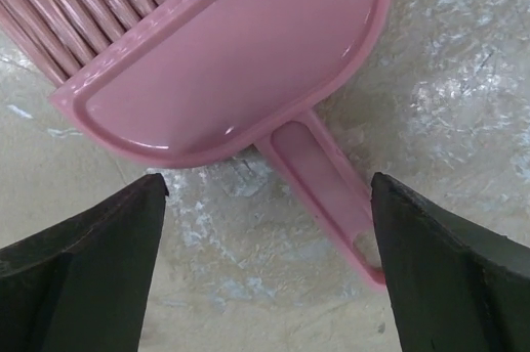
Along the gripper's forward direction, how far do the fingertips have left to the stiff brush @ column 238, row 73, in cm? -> 3.0 cm
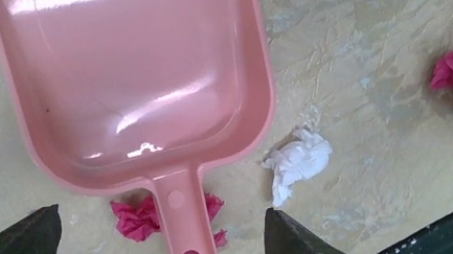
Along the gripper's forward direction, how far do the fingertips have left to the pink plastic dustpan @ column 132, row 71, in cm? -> 12.6 cm
